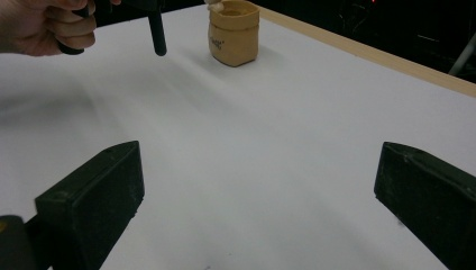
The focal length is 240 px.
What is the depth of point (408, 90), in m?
0.32
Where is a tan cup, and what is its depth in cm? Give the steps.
Location: (234, 28)
Endpoints: (209, 32), (257, 34)
Size in pixels = √((257 − 209)² + (34 − 32)²) = 48 px
Actual size ≈ 7.2 cm
Distance from the camera = focal length × actual size / size in pixels = 240 × 7.2 / 48 = 36.0 cm
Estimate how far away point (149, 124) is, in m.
0.28
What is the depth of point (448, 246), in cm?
6.0
